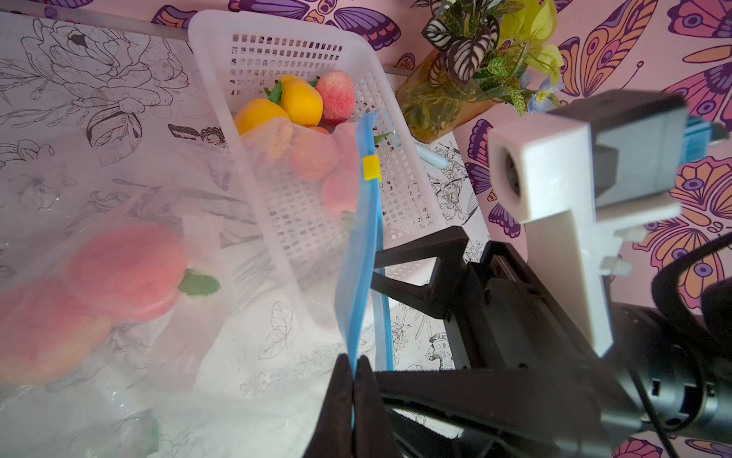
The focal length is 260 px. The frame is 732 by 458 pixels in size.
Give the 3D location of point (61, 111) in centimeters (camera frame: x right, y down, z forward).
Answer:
(-30.2, -10.9, 26.4)

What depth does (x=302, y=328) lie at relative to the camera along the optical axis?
0.242 m

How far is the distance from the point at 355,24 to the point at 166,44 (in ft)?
1.036

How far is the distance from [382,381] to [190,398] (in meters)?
0.271

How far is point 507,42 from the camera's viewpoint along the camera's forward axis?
40.1 centimetres

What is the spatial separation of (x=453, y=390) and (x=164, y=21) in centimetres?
50.6

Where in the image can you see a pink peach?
(127, 268)

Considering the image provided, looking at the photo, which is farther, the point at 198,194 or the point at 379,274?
the point at 198,194

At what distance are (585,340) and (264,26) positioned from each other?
38.6cm

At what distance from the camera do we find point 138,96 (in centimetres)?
30.5

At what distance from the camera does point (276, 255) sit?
0.245m

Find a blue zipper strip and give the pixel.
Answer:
(363, 239)

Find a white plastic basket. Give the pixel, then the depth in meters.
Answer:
[276,42], 0.327 meters

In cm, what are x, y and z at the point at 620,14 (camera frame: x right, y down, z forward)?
(46.5, -34.2, 44.6)

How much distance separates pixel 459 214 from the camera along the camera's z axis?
0.603 meters

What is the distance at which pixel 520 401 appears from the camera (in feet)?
0.281

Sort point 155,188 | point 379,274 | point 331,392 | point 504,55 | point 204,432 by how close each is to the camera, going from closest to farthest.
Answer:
1. point 331,392
2. point 379,274
3. point 204,432
4. point 155,188
5. point 504,55

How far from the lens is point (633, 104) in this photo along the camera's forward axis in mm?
75

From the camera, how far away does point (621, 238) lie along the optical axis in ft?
0.289

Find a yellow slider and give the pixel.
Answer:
(371,168)

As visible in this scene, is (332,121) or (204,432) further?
(332,121)
